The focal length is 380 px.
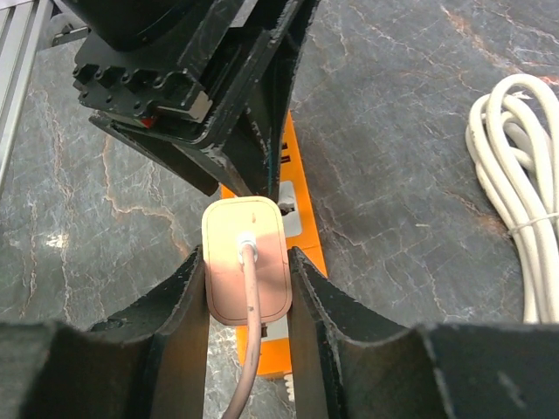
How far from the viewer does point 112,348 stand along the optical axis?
4.3 cm

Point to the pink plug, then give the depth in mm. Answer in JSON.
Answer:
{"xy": [245, 292], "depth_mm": 122}

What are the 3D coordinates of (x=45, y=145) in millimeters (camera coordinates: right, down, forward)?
(-195, -53, 300)

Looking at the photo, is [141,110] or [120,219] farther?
[120,219]

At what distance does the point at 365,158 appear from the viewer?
0.248 m

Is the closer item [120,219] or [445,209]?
[445,209]

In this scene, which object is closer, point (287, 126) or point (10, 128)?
point (287, 126)

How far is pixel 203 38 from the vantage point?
12.3 cm

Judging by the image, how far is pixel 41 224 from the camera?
26.4cm

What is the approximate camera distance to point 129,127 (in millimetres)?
154

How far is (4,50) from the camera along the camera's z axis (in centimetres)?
36.9

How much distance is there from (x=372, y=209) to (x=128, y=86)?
0.509 ft

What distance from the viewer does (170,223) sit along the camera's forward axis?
24.8cm

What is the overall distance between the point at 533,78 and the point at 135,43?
19.9 centimetres

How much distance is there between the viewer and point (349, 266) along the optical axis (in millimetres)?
218

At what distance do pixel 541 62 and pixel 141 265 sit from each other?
0.971 ft

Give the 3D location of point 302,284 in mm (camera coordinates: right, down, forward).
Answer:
(6, 20, 104)

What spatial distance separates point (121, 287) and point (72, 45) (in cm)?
26.6
